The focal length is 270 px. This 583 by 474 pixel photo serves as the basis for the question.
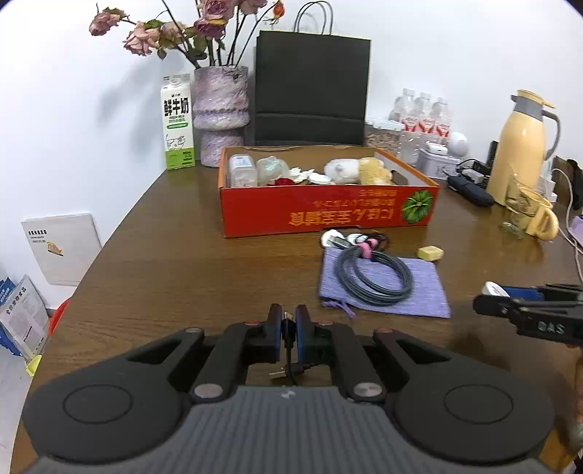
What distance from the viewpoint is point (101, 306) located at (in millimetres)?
235

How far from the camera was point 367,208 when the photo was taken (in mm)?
363

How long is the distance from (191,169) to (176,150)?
0.06m

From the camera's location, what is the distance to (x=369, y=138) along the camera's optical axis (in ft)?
1.97

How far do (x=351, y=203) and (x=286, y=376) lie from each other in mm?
240

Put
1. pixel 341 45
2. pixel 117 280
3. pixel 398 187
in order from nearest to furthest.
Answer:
pixel 117 280
pixel 398 187
pixel 341 45

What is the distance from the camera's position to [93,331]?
0.21 metres

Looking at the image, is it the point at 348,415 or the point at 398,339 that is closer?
the point at 348,415

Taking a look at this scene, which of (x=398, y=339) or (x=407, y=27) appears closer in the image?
(x=398, y=339)

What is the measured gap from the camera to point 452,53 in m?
0.55

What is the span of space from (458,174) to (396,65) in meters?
0.35

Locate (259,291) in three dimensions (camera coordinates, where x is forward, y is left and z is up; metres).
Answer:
(0.273, 0.030, -0.048)

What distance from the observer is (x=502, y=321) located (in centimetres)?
23.2

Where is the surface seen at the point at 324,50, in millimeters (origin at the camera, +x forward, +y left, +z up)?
(479, -77, 419)

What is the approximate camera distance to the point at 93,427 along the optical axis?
0.118 ft

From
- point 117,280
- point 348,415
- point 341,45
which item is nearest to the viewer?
point 348,415

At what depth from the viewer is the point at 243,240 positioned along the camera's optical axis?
34.8cm

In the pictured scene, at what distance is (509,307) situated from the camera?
5.98 inches

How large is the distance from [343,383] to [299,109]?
59.0cm

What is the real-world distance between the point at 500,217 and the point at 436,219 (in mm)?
212

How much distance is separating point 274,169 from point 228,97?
0.22 metres

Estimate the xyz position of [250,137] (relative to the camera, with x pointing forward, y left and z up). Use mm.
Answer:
(625, 95, 261)

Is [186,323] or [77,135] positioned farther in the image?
[77,135]
